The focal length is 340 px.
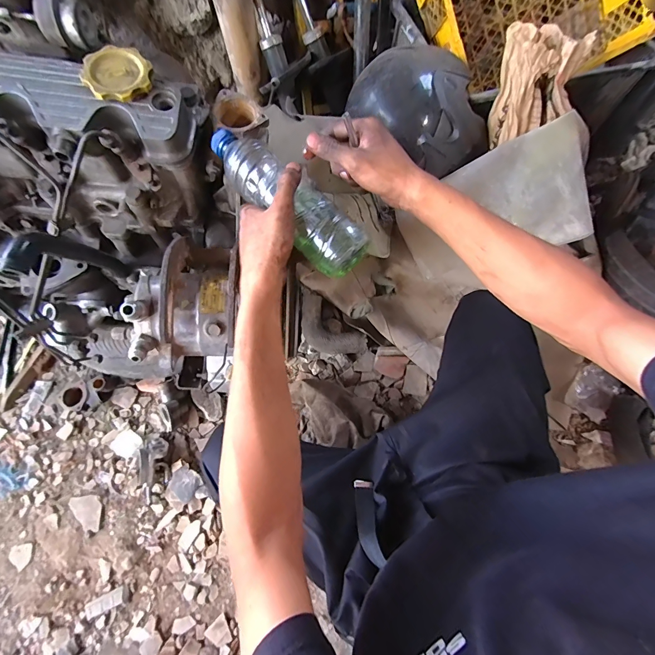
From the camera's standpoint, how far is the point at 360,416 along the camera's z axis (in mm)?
758

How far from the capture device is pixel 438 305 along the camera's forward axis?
0.943 meters

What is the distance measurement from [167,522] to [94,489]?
19.8 cm

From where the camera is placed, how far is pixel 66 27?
0.406 metres

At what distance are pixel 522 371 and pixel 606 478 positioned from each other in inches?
12.32

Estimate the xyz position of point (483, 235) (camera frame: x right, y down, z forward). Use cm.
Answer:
(16.8, -9.9, 36.6)

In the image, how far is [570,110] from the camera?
2.168 feet

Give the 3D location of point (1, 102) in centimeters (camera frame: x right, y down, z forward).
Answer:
(-37.4, -25.9, 38.9)

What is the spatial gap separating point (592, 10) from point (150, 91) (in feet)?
3.535

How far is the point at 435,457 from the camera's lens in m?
0.557

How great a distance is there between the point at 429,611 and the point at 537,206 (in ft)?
2.428

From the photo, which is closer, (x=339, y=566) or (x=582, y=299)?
(x=582, y=299)

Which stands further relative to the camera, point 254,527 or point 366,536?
point 366,536

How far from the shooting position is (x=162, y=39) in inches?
36.47

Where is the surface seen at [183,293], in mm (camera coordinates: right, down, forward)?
(-174, -41, 411)

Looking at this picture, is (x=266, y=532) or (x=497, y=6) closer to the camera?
(x=266, y=532)

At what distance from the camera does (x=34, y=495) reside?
80.9 centimetres

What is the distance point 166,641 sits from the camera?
698 mm

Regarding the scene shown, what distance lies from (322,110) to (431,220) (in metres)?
0.873

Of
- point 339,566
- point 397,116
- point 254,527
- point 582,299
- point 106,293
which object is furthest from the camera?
point 397,116

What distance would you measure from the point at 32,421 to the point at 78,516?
27.8cm

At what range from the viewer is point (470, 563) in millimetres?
323

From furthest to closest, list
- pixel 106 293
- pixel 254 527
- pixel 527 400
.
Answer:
pixel 106 293 → pixel 527 400 → pixel 254 527
